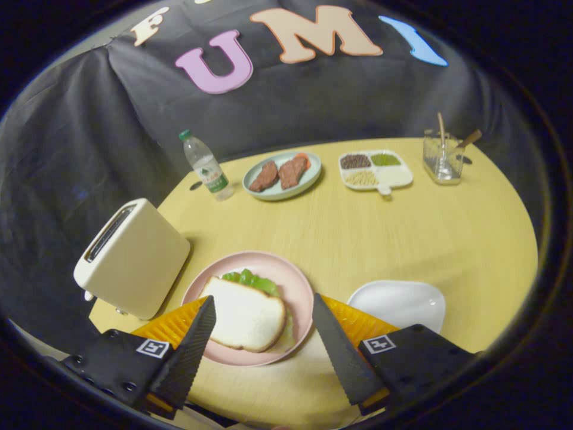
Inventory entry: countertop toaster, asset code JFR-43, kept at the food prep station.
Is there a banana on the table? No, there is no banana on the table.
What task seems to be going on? Making a sandwich
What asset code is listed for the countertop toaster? The asset code listed for the countertop toaster is JFR-43.
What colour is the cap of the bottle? Green
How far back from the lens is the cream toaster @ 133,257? About 9.8 in.
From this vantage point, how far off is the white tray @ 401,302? About 8.0 in.
